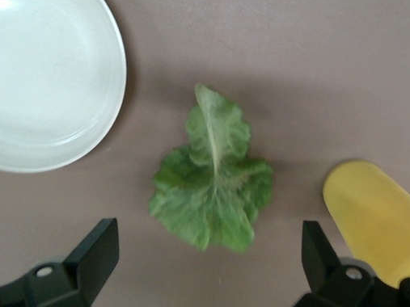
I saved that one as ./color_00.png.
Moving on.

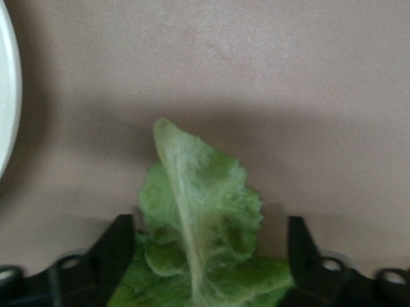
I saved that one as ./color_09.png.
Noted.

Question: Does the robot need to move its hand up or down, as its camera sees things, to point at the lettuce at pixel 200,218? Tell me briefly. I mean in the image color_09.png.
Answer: Up from the camera's view.

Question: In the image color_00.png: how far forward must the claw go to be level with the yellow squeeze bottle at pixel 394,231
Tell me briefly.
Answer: 38 mm ahead.

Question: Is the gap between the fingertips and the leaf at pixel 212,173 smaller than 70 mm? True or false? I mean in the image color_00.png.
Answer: false

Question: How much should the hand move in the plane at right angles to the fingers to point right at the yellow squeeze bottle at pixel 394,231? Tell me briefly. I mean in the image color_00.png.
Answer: The offset is 117 mm right and 22 mm down.

